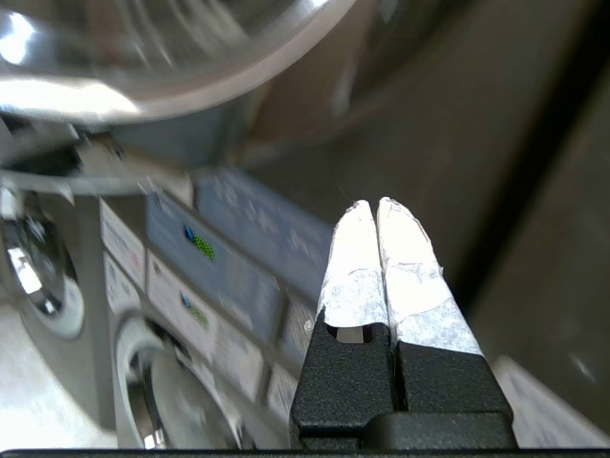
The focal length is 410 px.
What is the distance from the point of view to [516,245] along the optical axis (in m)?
0.292

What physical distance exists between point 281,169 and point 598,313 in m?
0.306

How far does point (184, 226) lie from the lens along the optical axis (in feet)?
1.947

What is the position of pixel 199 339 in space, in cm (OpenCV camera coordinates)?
(-16.4, 17.4, 67.1)

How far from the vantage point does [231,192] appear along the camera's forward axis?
0.500 metres

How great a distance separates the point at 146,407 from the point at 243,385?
0.484m

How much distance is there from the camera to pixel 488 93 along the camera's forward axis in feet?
0.943

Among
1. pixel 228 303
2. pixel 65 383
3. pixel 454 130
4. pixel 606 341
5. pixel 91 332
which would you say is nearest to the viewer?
pixel 606 341

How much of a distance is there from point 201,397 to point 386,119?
644 mm

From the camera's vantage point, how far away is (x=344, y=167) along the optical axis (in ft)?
1.263

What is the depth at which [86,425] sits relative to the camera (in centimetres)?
142.0

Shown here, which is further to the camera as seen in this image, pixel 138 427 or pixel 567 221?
pixel 138 427

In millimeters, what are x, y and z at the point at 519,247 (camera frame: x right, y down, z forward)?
(157, 13, 290)

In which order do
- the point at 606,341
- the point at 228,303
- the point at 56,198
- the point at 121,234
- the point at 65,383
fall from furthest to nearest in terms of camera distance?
1. the point at 65,383
2. the point at 56,198
3. the point at 121,234
4. the point at 228,303
5. the point at 606,341

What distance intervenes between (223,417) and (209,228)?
37.5 centimetres

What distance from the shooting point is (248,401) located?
25.01 inches

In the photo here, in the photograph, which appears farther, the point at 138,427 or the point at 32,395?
the point at 32,395

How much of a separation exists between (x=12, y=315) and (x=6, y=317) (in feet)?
0.061

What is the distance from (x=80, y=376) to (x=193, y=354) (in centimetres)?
82.2

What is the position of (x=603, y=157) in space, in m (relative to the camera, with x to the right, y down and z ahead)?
(0.182, -0.044, 0.237)

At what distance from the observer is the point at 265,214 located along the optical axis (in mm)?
472

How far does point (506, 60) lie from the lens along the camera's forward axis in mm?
274

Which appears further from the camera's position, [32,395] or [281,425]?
[32,395]
